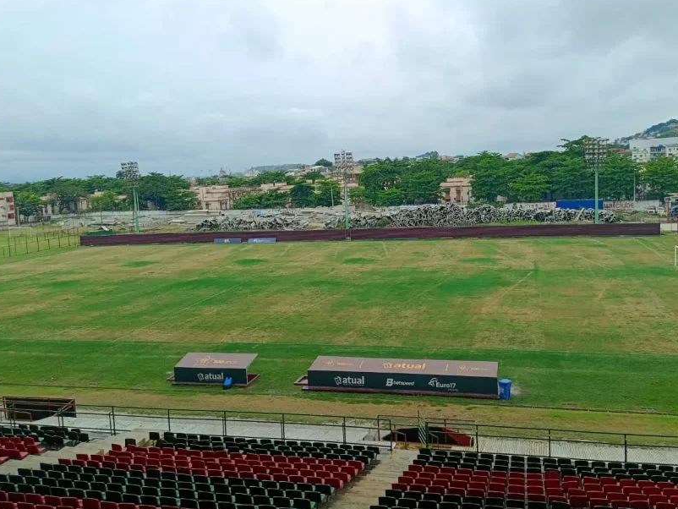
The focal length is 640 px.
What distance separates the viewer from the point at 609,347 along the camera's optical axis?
90.2 feet

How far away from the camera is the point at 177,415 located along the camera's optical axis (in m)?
22.2

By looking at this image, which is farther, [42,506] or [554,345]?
[554,345]

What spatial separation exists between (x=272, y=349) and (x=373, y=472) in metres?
15.1

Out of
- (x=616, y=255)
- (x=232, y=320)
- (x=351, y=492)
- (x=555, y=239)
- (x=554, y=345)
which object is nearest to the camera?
(x=351, y=492)

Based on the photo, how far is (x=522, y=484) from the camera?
1321 centimetres

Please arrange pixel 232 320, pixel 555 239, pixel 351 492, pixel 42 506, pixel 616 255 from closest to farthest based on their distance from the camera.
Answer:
pixel 42 506
pixel 351 492
pixel 232 320
pixel 616 255
pixel 555 239

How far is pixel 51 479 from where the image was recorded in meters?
13.1

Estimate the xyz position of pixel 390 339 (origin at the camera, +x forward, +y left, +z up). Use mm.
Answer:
(30500, -2454, -4061)

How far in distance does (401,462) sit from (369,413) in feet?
19.6

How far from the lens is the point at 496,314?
3414 centimetres

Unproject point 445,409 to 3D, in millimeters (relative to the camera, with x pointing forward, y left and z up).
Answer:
(22185, -3694, -5390)

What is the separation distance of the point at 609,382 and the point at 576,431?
25.6ft

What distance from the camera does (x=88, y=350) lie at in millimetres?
31310

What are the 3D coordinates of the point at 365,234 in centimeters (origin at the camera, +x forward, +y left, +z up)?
(7235, -305, 226)

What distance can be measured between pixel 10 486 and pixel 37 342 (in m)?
22.5

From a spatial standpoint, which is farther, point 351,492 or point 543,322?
point 543,322

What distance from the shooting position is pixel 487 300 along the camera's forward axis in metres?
37.4

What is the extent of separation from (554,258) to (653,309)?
60.1 feet

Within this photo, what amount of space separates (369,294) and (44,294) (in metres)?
23.7

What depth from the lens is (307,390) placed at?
2452 cm

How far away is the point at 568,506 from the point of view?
11.6 meters

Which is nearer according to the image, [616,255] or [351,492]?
[351,492]
